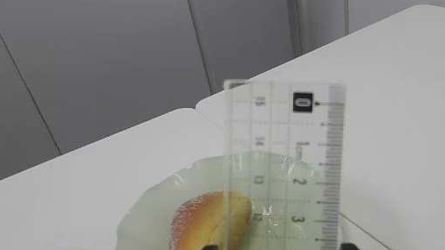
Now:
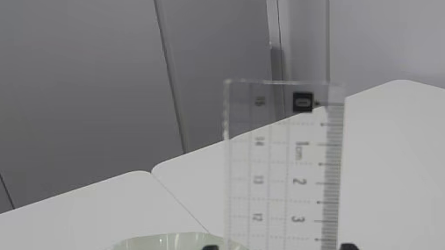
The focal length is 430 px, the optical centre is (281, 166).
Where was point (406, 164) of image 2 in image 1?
[432, 85]
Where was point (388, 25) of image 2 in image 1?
out of view
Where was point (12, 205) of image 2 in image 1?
[59, 150]
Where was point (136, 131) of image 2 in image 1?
[164, 74]
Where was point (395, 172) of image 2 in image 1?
[422, 93]
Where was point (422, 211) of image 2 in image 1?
out of view
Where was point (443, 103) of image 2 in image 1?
out of view
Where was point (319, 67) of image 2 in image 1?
out of view
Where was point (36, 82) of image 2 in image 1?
[69, 31]
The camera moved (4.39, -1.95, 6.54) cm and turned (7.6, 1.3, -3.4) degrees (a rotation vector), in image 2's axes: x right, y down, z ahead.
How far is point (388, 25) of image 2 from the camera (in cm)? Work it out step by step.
Same point in image 1: out of view, so can't triangulate
Depth by eye ≈ 101.5 cm
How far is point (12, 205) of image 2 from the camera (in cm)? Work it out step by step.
Same point in image 1: (59, 150)
Lens distortion: small
Without the rotation = (59, 150) rotated by (-7.6, -1.3, 3.4) degrees = (46, 194)
Disparity in x = 46 - 12 = 34 px
Pixels from centre = 46 - 281 = -235 px
Depth = (focal length · move right - pixels from centre · move ahead) / disparity = (430 · 4.39 - (-235) · 6.54) / 34 = (1887.7 - (-1536.9)) / 34 = 3424.6 / 34 = 100.7 cm
